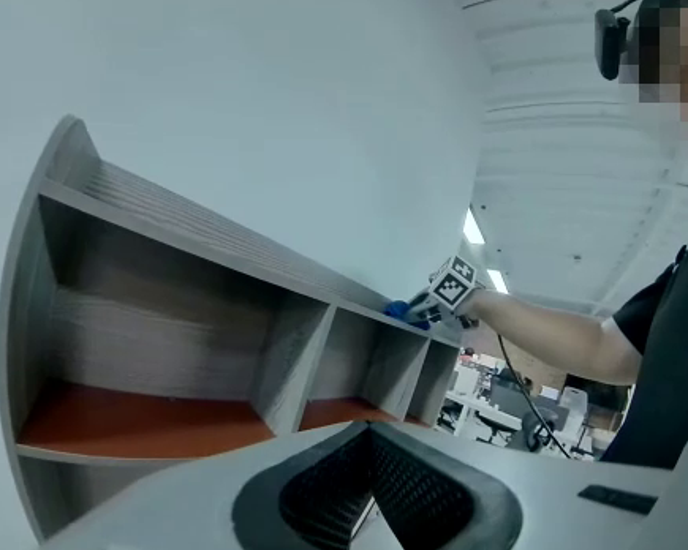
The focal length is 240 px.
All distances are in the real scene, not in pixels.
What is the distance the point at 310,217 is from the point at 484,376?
3394mm

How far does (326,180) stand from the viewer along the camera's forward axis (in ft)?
1.457

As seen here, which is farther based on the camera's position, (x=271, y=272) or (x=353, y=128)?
(x=353, y=128)

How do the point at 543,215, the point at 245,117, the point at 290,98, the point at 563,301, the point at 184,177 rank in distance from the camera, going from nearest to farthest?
the point at 184,177 → the point at 245,117 → the point at 290,98 → the point at 543,215 → the point at 563,301

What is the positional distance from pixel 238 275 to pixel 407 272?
0.457 metres

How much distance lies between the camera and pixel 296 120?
0.388m

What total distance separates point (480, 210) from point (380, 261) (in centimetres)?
271.5

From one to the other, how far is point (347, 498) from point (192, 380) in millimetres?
326

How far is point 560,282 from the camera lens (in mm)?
3109

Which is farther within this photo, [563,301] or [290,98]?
[563,301]

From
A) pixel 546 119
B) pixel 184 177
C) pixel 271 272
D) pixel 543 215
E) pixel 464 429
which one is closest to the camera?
pixel 271 272

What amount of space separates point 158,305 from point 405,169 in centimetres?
61.5

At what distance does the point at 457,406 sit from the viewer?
301.0 cm

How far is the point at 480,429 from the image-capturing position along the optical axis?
279.4cm

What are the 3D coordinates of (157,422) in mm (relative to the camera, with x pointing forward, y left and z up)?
(218, 230, -169)

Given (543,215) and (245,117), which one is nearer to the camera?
(245,117)

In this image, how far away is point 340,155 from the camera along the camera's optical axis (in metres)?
0.460

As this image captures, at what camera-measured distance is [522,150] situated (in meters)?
1.578

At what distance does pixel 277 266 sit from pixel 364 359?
33.9 centimetres

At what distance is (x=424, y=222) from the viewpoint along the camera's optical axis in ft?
2.292

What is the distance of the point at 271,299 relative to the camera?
15.37 inches

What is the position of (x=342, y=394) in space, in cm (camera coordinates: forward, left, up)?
(52.9, 0.7, -28.6)

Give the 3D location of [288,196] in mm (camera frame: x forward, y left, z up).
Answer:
(395, 93, 132)
